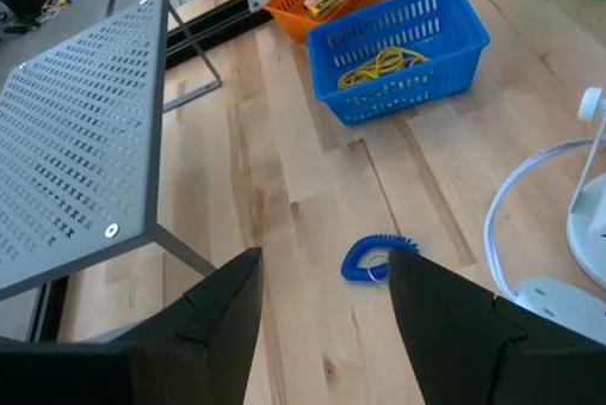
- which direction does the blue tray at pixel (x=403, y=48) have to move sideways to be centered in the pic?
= left
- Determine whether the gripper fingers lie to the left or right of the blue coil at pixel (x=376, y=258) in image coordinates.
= left
